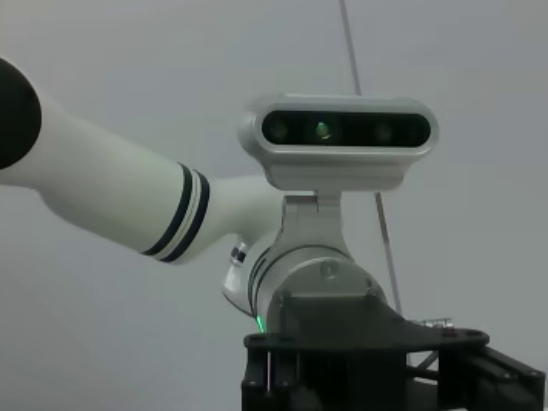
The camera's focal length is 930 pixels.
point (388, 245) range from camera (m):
0.83
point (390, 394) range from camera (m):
0.36
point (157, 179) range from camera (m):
0.50
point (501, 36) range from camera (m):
0.81
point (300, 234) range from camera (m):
0.47
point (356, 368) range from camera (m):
0.36
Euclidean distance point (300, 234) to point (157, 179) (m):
0.08
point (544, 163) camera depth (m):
0.83
